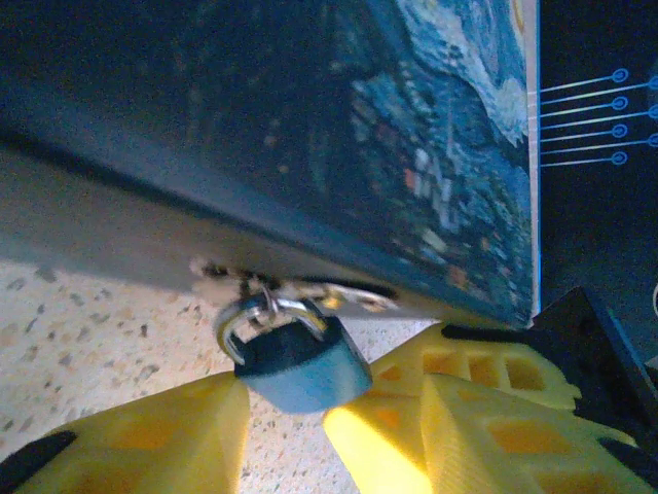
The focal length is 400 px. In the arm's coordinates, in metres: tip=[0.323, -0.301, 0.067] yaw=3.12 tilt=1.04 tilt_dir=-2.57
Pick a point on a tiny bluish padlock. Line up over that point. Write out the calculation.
Tiny bluish padlock: at (296, 361)
Going straight down, the gripper lands at: (194, 358)
Gap right in the picture ≈ -0.017 m (as if seen from straight overhead; perspective puts the point's pixel right of the landing spot)
Gap up in the picture ≈ 0.012 m
Picture right, in the arm's axes = (cos(yaw), sin(yaw)) = (cos(3.12), sin(3.12)) = (-1.000, 0.022)
Picture up, in the arm's axes = (-sin(yaw), cos(yaw)) = (-0.022, -1.000)
Move = gap right × picture right + gap up × picture up = -0.017 × (-1.000, 0.022) + 0.012 × (-0.022, -1.000) = (0.017, -0.012) m
New position = tip + move = (0.323, -0.301) + (0.017, -0.012) = (0.340, -0.313) m
Length of the move = √(0.017² + (-0.012)²) = 0.021 m
Lined up already (within 0.02 m)? 0.021 ≥ 0.02, so no
